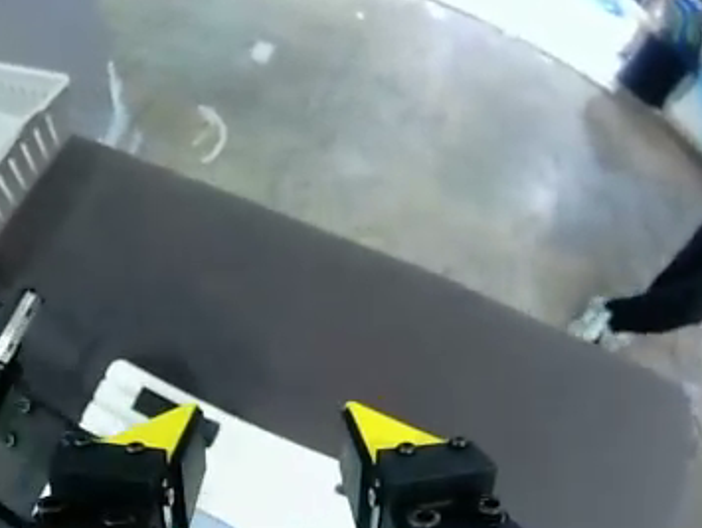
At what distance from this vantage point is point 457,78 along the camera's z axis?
1.778 metres

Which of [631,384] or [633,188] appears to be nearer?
[631,384]

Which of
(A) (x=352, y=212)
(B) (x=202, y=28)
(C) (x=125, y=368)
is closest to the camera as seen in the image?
(C) (x=125, y=368)

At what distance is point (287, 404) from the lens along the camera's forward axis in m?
0.305

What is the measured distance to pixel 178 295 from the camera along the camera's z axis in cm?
32.0

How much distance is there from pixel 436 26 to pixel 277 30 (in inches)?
34.78

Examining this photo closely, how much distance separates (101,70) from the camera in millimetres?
1048

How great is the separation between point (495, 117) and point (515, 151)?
0.640ft

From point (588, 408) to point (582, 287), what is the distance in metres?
1.172

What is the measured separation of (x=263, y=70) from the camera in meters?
1.537

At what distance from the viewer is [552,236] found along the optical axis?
144.6cm

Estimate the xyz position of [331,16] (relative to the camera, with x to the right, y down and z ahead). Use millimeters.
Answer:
(-61, -1234, 1835)

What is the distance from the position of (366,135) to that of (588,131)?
50.35 inches

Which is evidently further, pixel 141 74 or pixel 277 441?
pixel 141 74

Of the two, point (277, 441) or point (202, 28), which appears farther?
point (202, 28)

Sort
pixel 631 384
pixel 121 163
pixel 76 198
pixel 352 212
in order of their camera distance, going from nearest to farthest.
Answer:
pixel 76 198, pixel 121 163, pixel 631 384, pixel 352 212

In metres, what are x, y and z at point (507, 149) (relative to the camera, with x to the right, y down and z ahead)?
(0.657, -0.466, 1.610)

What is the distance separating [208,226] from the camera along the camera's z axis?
0.356 meters

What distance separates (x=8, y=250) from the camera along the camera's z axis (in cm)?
29.0

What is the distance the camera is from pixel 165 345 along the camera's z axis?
0.300 m

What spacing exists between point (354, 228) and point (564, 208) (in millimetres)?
906

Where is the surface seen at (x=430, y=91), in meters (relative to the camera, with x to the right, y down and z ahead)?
(0.357, -0.732, 1.677)

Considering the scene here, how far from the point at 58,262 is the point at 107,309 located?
0.228 ft
